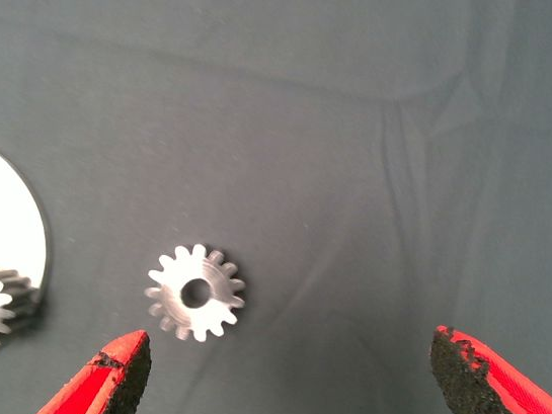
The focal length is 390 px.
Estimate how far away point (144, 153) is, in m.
0.23
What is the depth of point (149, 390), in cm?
23.4
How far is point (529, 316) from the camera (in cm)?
25.0
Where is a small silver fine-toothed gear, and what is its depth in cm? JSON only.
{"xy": [194, 270], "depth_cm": 20.8}
